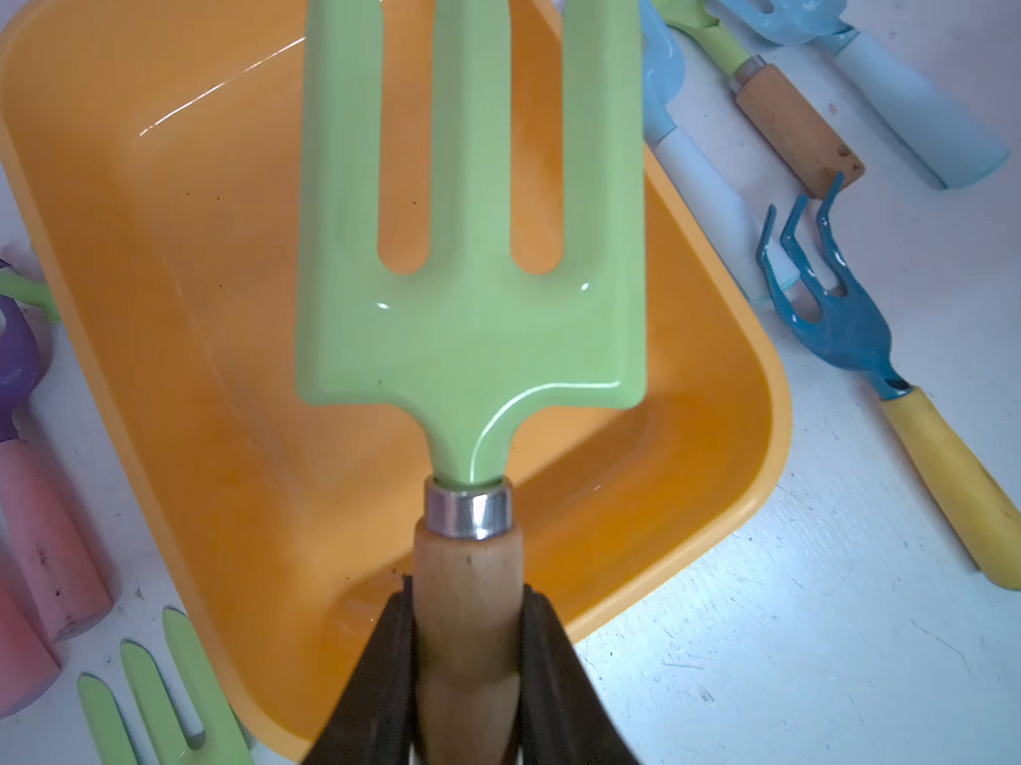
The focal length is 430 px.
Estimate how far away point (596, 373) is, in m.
0.09
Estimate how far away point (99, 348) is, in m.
0.18
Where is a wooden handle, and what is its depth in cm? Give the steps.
Position in the image: (786, 118)
Endpoints: (749, 79), (834, 176)
Size in the image = sqrt((834 - 749)**2 + (176 - 79)**2) = 129 px
Real size ~ 7.1 cm
Depth = focal length * real size / size in the image = 430 * 7.1 / 129 = 23.7 cm
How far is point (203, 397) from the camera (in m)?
0.23
